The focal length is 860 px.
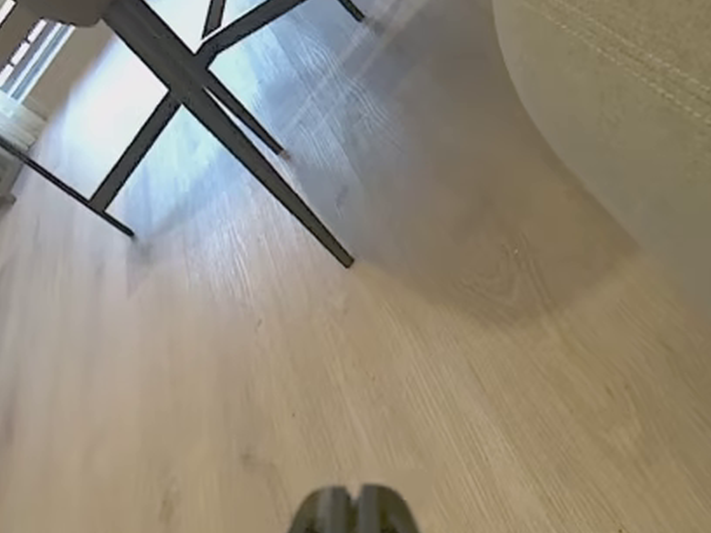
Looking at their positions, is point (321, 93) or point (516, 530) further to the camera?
point (321, 93)

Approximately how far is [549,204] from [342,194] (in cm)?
43.8

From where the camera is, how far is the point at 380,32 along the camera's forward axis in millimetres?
1496

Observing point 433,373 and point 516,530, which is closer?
point 516,530

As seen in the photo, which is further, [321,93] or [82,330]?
[82,330]

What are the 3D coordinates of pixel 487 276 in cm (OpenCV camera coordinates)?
(13.7, 1.2, 90.3)

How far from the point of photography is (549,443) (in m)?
0.708

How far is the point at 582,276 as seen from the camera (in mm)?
794

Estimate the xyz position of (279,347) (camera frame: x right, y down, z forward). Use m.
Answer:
(-0.103, 0.111, 1.161)

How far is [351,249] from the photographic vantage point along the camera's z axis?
45.65 inches

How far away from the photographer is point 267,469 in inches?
39.92

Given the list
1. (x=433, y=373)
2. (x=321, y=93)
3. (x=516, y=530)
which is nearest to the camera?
(x=516, y=530)

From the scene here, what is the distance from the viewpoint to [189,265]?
159.6cm

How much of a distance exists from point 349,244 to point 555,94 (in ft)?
2.562

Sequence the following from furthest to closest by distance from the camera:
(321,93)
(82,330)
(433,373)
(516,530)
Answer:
(82,330) → (321,93) → (433,373) → (516,530)

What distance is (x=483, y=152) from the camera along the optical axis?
1.046 meters

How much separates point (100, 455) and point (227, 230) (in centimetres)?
45.3

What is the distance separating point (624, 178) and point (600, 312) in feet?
1.354

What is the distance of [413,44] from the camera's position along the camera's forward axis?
1.371m

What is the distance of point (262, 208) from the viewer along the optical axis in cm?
147.9

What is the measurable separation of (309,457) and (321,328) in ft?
0.655

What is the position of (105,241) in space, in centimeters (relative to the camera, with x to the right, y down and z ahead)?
(-61.7, -5.9, 213.4)

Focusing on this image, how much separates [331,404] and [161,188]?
1.155 m
